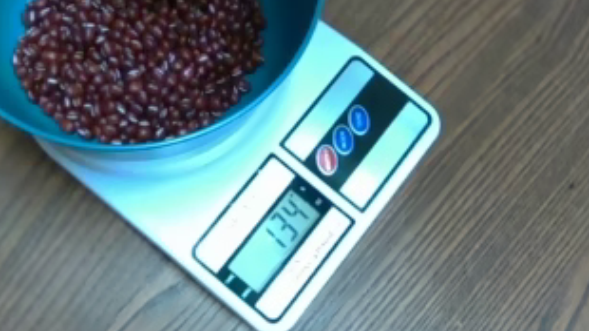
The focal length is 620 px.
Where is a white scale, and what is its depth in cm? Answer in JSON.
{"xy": [255, 200], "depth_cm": 31.2}
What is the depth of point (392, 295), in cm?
31.9
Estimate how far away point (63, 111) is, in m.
0.296
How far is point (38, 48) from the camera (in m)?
0.305
